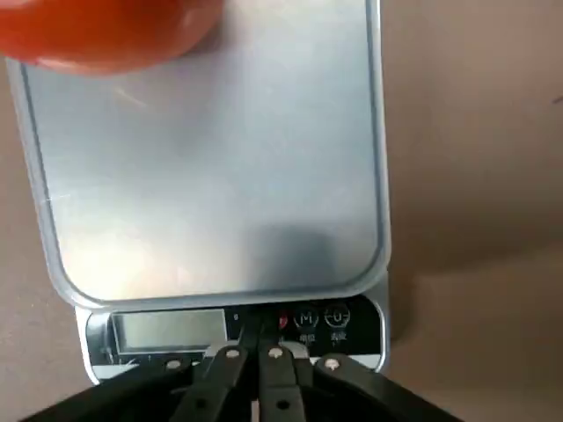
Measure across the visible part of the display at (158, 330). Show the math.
Physical span ≈ 5.3 cm
Edges: (115, 333), (224, 328)
Span in the image = √((224 - 115)² + (333 - 328)²) = 109 px
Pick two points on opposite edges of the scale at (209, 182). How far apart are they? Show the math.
Physical span ≈ 14.2 cm
Edges: (34, 197), (386, 181)
Span in the image = √((386 - 34)² + (197 - 181)²) = 352 px
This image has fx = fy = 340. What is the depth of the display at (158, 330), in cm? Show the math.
Distance from the camera = focal length · physical span / span in the image = 340 · 5.3 / 109 = 16.5 cm
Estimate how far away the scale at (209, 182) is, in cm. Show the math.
Distance from the camera = focal length · physical span / span in the image = 340 · 14.2 / 352 = 13.7 cm
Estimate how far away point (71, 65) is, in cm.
9.4
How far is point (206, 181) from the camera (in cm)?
13.6
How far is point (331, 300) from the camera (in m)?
0.157
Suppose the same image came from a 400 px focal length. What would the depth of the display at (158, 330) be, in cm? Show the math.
Distance from the camera = focal length · physical span / span in the image = 400 · 5.3 / 109 = 19.4 cm
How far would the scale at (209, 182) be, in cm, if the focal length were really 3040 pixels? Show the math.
Distance from the camera = focal length · physical span / span in the image = 3040 · 14.2 / 352 = 122.6 cm
